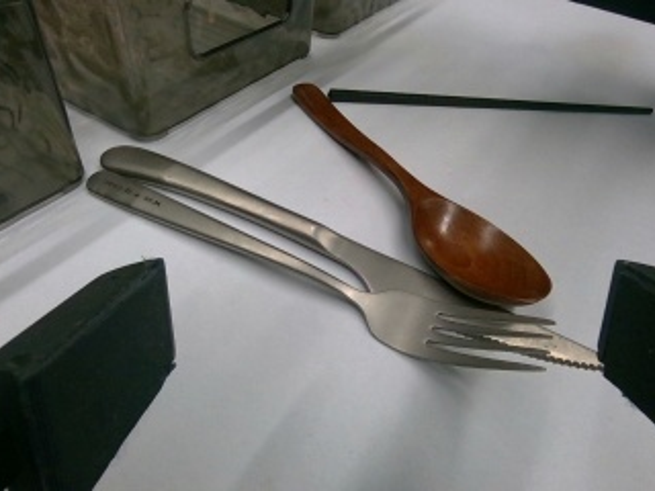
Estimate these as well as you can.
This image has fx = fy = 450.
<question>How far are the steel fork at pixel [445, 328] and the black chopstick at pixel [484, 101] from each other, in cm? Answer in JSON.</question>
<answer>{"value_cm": 19.4}</answer>
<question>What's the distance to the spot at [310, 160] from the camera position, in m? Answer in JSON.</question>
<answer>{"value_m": 0.230}</answer>
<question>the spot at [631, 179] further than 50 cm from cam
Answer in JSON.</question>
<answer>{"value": false}</answer>
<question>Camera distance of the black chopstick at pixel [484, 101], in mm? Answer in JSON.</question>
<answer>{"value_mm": 295}</answer>
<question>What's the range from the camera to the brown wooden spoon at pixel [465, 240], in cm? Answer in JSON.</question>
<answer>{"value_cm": 18.2}</answer>
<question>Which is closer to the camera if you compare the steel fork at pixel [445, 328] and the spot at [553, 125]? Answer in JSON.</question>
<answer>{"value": "steel fork at pixel [445, 328]"}</answer>
